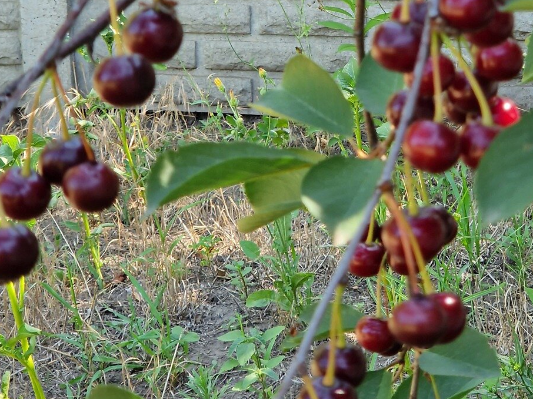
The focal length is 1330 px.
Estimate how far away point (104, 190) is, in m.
0.459
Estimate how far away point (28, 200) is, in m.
0.454
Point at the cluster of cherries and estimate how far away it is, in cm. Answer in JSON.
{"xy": [454, 83], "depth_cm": 46.5}
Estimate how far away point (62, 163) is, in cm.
47.0
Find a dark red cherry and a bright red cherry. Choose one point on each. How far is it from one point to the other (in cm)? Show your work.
Dark red cherry: pixel (125, 80), depth ≈ 45.2 cm
Bright red cherry: pixel (417, 321), depth ≈ 42.6 cm
Gap in the image plane ≈ 12.4 cm
Depth gap = 45.2 − 42.6 = 2.6 cm
Straight-line distance = √(gap in the image plane² + depth gap²) = √(12.4² + 2.6²) = 12.7 cm
